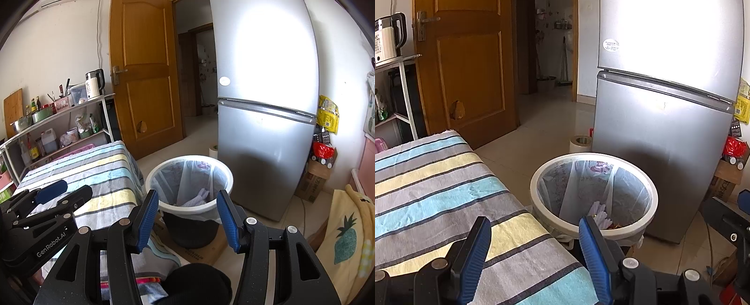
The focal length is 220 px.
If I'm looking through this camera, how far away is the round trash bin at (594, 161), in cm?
The depth is 49.9 cm.
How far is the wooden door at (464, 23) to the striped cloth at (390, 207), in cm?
Roughly 125.7 cm in a straight line.
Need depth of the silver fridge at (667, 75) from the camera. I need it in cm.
I'd estimate 58.0 cm.
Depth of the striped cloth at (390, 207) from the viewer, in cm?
That's 24.3 cm.
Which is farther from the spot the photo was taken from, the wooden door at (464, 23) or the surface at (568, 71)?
The surface at (568, 71) sits farther back.
